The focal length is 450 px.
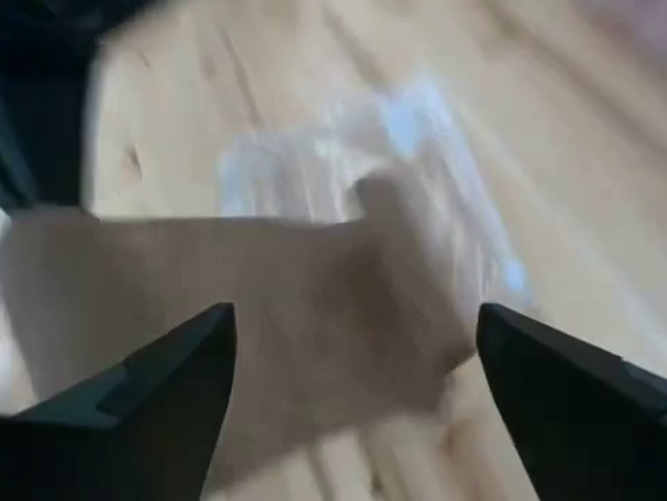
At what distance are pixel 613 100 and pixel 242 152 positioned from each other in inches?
10.89

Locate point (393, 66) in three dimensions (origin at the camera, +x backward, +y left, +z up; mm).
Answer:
(-369, -49, 150)

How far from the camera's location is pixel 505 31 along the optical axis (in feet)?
1.144

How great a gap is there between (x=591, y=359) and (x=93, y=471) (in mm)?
74

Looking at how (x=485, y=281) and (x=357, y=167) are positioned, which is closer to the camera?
(x=485, y=281)

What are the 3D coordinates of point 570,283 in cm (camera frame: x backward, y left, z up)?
(-26.8, -13.9, -1.9)

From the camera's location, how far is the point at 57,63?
0.171 m

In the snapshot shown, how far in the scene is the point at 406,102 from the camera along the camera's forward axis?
352mm

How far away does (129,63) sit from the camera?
48.3 cm

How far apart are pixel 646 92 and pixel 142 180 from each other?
0.398m

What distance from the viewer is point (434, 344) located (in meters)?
0.279

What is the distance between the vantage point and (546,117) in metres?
0.311

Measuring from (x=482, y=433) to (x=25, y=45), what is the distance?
10.99 inches

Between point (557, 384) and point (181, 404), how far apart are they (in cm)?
6.4

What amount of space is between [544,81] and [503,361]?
0.952 ft

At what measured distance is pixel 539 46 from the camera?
13.15 inches

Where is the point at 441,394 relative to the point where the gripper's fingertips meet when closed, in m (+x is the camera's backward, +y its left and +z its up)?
(-0.157, -0.056, -0.066)

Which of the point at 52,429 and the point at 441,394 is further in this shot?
the point at 441,394

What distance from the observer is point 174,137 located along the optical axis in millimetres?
418

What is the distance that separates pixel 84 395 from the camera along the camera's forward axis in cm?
6.1

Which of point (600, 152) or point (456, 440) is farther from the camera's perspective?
point (600, 152)

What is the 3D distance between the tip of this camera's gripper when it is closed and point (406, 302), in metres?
0.189

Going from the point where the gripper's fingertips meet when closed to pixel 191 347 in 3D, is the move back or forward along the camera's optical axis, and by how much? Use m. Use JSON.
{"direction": "back", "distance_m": 0.033}

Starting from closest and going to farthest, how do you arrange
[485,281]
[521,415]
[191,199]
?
[521,415], [485,281], [191,199]

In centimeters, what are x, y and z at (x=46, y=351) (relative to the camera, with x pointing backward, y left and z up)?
(-15.2, 9.9, -3.5)

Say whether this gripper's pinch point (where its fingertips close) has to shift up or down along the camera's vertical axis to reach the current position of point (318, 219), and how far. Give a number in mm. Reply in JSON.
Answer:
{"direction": "up", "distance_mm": 41}

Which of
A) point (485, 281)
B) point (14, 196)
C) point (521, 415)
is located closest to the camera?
point (521, 415)
